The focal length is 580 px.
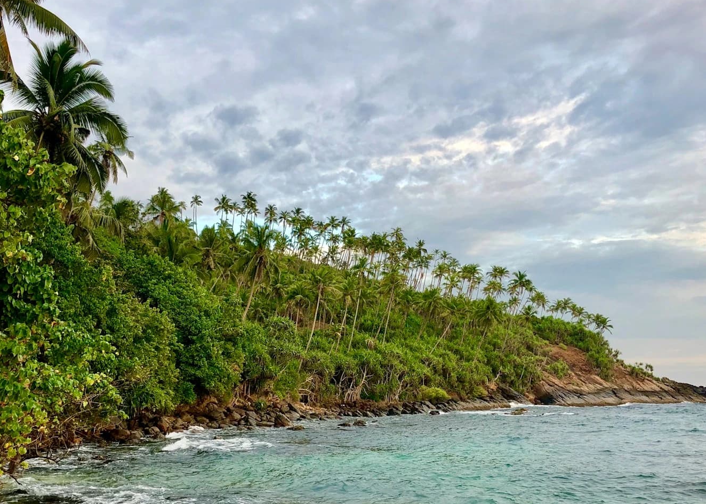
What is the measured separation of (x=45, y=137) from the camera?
23.8 m

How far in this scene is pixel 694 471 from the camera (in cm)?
2170

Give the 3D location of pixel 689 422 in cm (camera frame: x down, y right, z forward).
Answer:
(1489, 2919, 5005)

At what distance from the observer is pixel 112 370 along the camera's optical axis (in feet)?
78.9

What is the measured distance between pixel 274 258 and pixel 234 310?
3567 centimetres

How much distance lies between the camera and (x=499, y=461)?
78.3 feet

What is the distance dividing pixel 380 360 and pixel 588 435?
2960 centimetres

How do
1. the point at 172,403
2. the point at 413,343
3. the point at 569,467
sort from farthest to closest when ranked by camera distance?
1. the point at 413,343
2. the point at 172,403
3. the point at 569,467

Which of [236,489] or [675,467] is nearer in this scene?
[236,489]

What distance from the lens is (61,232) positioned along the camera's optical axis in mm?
24206

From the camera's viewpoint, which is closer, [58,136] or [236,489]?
[236,489]

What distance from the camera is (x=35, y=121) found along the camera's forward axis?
927 inches

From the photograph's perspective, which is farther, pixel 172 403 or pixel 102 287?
pixel 172 403

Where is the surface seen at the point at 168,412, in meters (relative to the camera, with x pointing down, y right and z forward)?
(9.69, -11.08, 34.24)

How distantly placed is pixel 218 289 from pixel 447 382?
32.7 meters

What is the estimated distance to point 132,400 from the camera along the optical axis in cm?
2785

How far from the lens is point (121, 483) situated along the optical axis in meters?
16.8

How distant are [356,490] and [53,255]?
15.8m

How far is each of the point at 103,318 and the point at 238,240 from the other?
47127 millimetres

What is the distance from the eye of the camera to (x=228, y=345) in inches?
1444

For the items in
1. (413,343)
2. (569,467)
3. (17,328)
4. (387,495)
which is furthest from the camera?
(413,343)

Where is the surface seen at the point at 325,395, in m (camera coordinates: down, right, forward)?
(14.64, -2.81, 58.15)

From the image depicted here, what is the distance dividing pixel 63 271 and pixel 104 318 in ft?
8.70
